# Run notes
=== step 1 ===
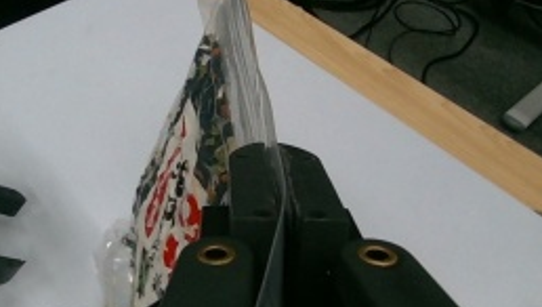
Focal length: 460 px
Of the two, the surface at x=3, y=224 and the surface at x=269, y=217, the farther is the surface at x=3, y=224.
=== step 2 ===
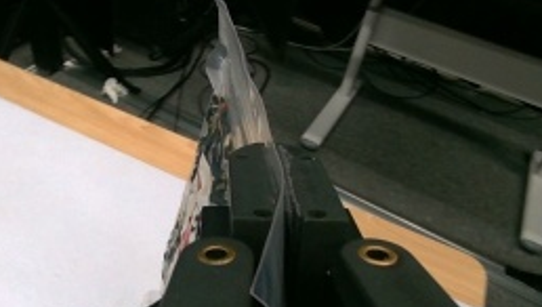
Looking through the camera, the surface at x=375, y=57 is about 79 inches away.
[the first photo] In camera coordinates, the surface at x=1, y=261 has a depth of 11 inches.
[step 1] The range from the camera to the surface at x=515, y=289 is 14 inches.
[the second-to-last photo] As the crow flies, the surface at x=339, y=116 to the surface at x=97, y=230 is 10 inches.
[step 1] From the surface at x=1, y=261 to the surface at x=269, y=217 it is 11 inches.
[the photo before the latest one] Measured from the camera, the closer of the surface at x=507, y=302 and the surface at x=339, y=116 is the surface at x=507, y=302.
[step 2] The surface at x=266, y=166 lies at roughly 4 inches from the camera.
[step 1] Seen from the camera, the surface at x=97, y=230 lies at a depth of 14 inches.
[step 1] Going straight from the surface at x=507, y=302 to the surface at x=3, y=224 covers 16 inches.
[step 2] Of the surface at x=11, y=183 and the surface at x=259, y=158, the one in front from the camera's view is the surface at x=259, y=158.
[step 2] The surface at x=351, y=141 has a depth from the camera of 63 inches.
